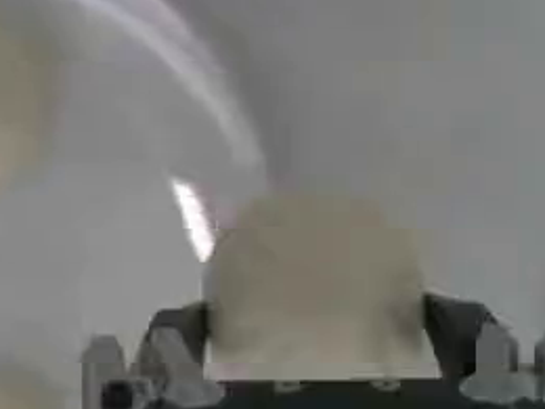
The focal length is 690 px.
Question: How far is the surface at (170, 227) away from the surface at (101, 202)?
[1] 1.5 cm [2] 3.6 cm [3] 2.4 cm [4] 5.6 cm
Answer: [2] 3.6 cm

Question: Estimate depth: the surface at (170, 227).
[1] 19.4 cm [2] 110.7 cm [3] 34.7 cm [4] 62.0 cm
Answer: [3] 34.7 cm

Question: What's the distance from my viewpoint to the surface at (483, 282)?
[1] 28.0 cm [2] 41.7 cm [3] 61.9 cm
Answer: [2] 41.7 cm

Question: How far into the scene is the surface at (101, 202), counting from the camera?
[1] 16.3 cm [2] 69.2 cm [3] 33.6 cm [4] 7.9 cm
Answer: [3] 33.6 cm

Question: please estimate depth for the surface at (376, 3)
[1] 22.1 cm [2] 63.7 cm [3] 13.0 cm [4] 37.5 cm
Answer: [4] 37.5 cm

